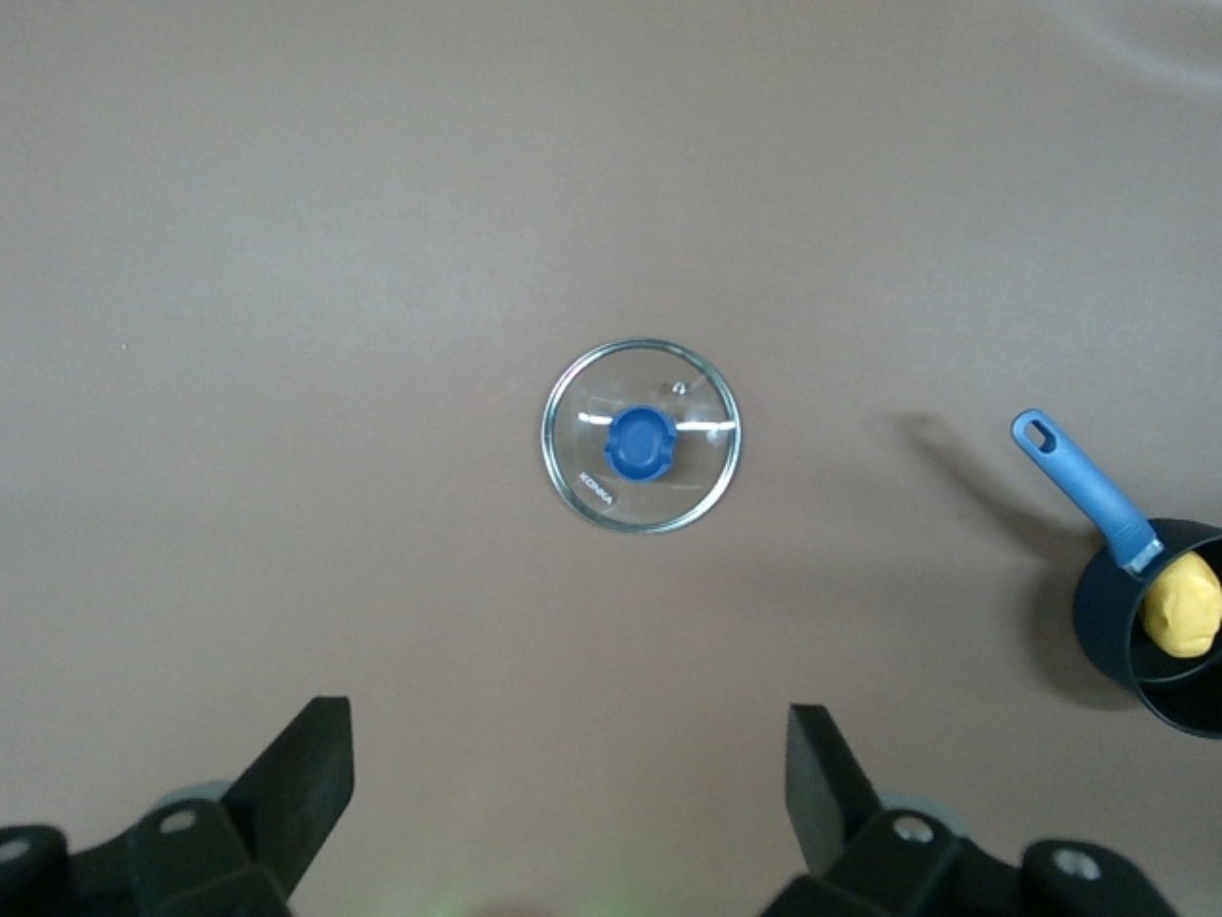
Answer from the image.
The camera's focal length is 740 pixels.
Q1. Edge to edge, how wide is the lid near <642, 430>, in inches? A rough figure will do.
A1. ~7 in

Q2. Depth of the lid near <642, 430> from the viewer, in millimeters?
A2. ~592 mm

